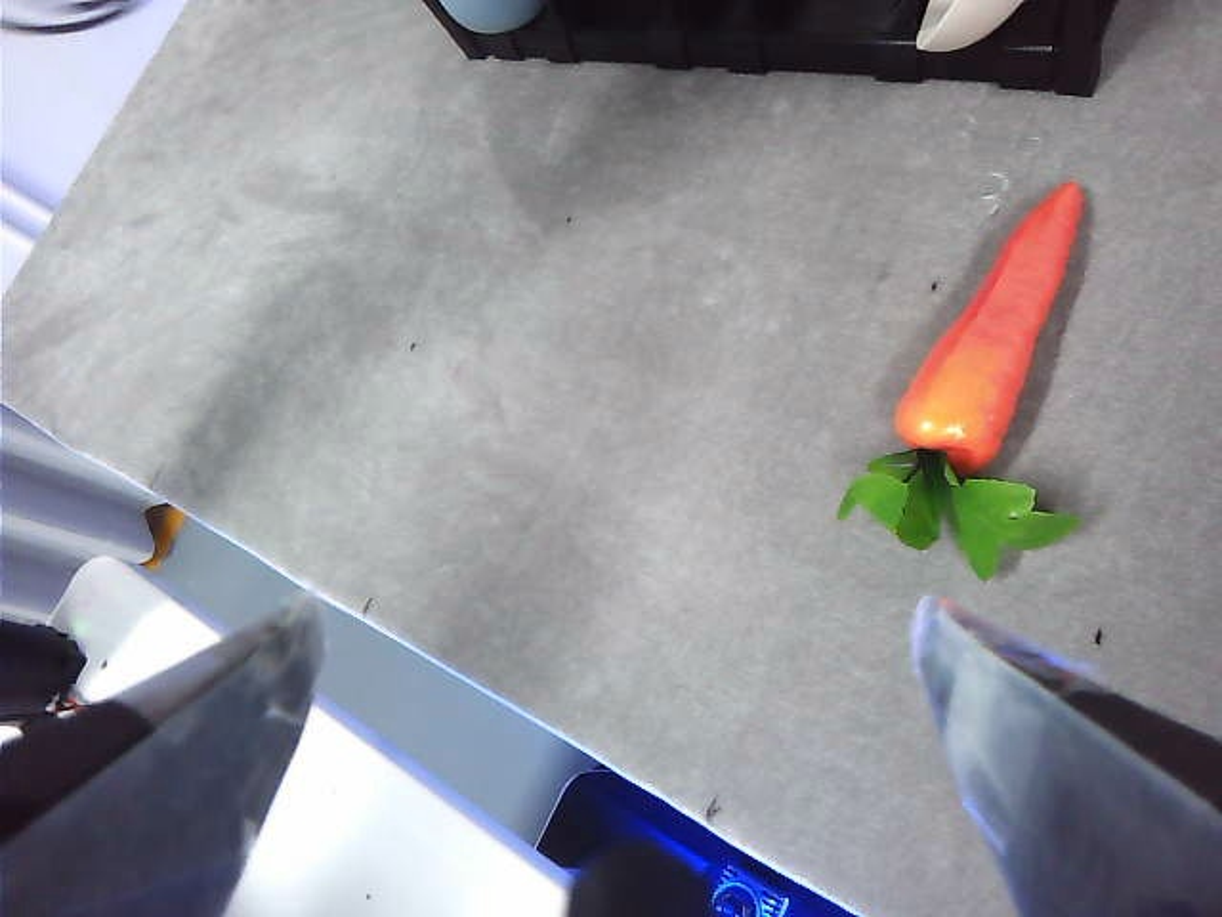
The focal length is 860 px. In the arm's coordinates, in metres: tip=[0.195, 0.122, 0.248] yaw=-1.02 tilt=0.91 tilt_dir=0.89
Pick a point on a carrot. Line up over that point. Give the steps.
Carrot: at (961, 400)
Going straight down, the gripper lands at: (863, 785)
Error right in the image ≈ 0.060 m
Error up in the image ≈ 0.133 m
Image right, in the arm's axes = (cos(yaw), sin(yaw)) = (cos(-1.02), sin(-1.02)) = (0.523, -0.852)
Image up, in the arm's axes = (-sin(yaw), cos(yaw)) = (0.852, 0.523)
Move = error right × image right + error up × image up = 0.060 × (0.523, -0.852) + 0.133 × (0.852, 0.523) = (0.145, 0.018) m
New position = tip + move = (0.195, 0.122) + (0.145, 0.018) = (0.340, 0.140) m
Length of the move = √(0.145² + 0.018²) = 0.146 m
Lined up before the move (within 0.02 m)? 0.146 ≥ 0.02, so no
